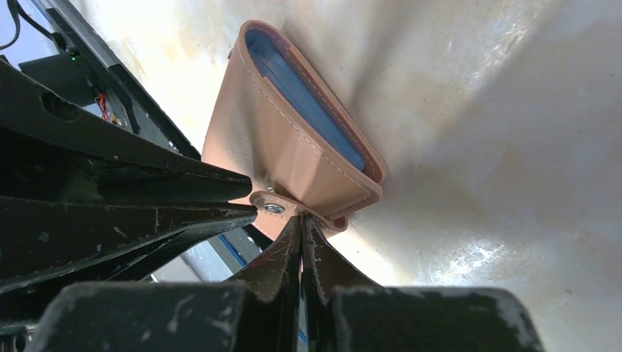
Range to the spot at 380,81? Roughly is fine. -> Approx. 10cm
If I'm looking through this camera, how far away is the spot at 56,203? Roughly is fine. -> Approx. 7cm
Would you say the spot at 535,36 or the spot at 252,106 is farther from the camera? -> The spot at 252,106
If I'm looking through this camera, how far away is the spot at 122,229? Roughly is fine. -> Approx. 9cm
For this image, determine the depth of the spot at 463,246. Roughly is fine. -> Approx. 11cm
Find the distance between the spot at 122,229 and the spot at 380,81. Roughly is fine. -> Approx. 9cm
